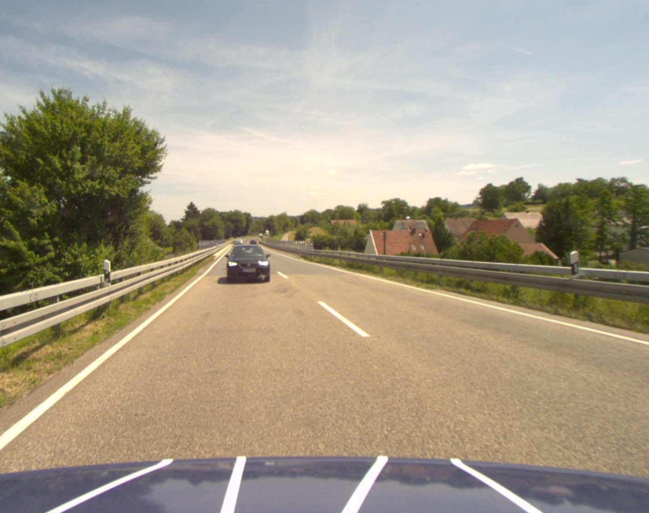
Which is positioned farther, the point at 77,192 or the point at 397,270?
the point at 397,270

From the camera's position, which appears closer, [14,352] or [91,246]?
[14,352]

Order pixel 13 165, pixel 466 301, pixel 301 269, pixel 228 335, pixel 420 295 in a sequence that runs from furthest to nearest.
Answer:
pixel 301 269 > pixel 13 165 > pixel 420 295 > pixel 466 301 > pixel 228 335

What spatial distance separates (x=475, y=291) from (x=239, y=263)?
26.7 feet

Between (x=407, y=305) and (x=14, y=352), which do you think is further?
(x=407, y=305)

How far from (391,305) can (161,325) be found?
5.85 meters

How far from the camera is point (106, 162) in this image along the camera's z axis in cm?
1782

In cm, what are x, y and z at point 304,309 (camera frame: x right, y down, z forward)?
(-59, 131, 1032)

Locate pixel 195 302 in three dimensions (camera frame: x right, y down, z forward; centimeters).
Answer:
(-378, 134, 1161)

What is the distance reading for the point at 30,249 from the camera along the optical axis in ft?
50.5

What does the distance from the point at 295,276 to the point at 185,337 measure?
12.5m

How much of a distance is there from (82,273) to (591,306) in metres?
17.2

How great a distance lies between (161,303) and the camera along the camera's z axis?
11.1 metres

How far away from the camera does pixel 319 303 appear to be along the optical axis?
451 inches

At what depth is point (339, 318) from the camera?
925 cm

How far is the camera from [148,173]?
22.5m

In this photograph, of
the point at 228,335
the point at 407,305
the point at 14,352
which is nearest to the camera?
the point at 14,352

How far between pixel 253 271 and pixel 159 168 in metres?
10.5

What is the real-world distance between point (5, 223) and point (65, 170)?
135 inches

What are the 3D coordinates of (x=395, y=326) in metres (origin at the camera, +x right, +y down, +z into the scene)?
(1.29, 1.36, 8.68)

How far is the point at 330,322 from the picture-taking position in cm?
879

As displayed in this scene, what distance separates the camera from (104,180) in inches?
699

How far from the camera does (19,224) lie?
16.5 meters
